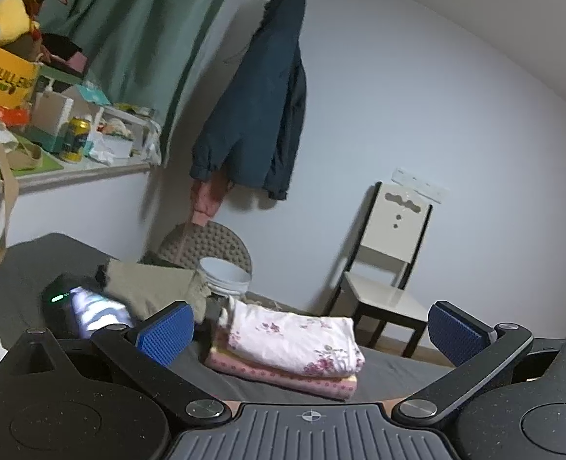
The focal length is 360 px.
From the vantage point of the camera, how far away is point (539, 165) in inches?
79.71

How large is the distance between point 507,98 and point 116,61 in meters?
2.18

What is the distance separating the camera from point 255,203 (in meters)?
1.91

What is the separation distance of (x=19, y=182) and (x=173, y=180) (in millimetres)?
1220

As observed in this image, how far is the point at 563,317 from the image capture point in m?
2.31

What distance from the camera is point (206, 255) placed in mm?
1883

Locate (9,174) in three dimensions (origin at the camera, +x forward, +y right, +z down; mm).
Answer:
(538, -504, -96)

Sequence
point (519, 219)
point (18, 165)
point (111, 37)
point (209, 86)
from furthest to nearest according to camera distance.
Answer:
point (519, 219) → point (209, 86) → point (111, 37) → point (18, 165)

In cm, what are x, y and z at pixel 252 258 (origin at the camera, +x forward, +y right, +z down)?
(197.2, -16.5, 15.4)

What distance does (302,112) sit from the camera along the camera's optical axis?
5.372 ft

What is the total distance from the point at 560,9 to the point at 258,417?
205.7 centimetres

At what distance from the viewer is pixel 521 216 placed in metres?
2.08

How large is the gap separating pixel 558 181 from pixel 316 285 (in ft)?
6.07

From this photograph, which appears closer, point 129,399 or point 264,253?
point 129,399

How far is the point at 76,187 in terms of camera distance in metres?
0.84

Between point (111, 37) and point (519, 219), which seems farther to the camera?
point (519, 219)

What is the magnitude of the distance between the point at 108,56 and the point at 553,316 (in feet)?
10.82

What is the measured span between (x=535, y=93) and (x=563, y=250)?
1180mm

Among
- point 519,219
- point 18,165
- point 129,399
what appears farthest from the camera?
point 519,219

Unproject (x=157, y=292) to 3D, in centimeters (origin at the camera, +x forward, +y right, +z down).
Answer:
(61.2, -21.8, 10.8)

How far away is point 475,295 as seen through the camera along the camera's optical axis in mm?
2139

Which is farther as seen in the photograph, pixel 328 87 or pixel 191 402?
pixel 328 87

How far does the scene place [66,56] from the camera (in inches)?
43.04
